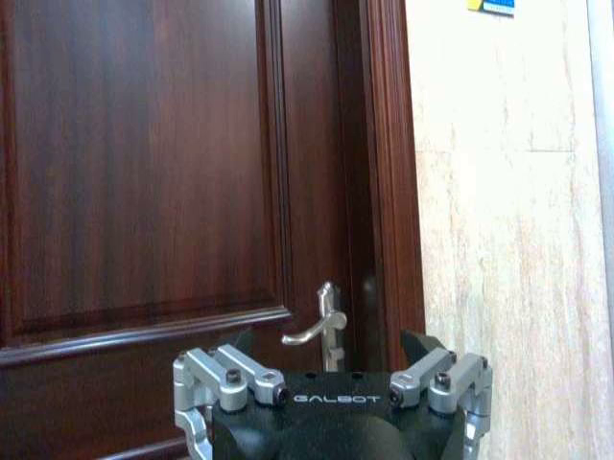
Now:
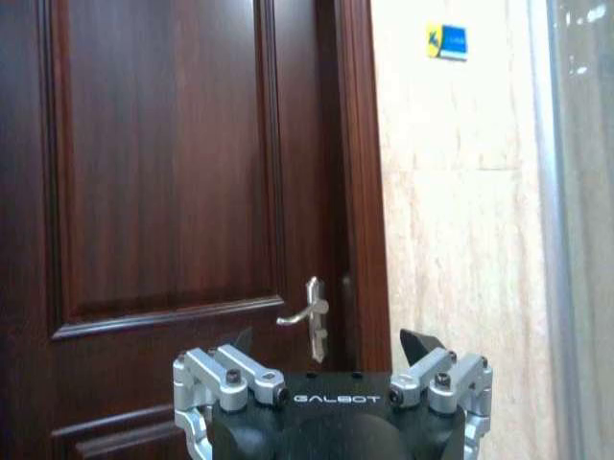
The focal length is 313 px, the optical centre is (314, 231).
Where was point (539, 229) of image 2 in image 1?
[599, 223]
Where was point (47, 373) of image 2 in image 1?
out of view
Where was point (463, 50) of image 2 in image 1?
[510, 4]
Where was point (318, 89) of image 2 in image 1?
[332, 52]
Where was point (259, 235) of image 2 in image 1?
[260, 231]
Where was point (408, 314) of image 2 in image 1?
[447, 329]
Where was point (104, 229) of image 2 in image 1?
[60, 223]
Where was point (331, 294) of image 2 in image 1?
[349, 305]
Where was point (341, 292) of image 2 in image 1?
[361, 302]
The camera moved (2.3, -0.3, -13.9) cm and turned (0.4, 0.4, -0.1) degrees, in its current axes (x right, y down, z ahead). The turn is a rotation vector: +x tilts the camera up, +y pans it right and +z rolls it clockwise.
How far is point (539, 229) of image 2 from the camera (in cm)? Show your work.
Match in image 1: (599, 223)
Lens distortion: small
Without the rotation = (599, 223) rotated by (-0.4, -0.4, 0.1) degrees = (595, 226)
Parallax in x = 595 - 539 = 56 px
Pixels from centre = 595 - 314 = 281 px
Depth = (focal length × move right - pixels from centre × move ahead) / parallax = (313 × 2.3 - 281 × (-13.9)) / 56 = (719.9 - (-3905.9)) / 56 = 4625.8 / 56 = 82.6 cm
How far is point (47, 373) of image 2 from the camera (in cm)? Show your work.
Match in image 1: out of view, so can't triangulate
Depth ≈ 55.6 cm
